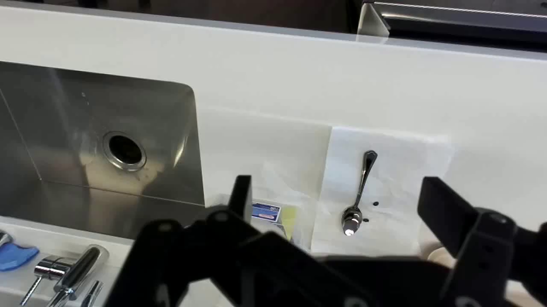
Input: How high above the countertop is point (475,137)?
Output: It's 0.0 centimeters up.
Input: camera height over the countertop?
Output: The camera is at 43.0 centimeters.
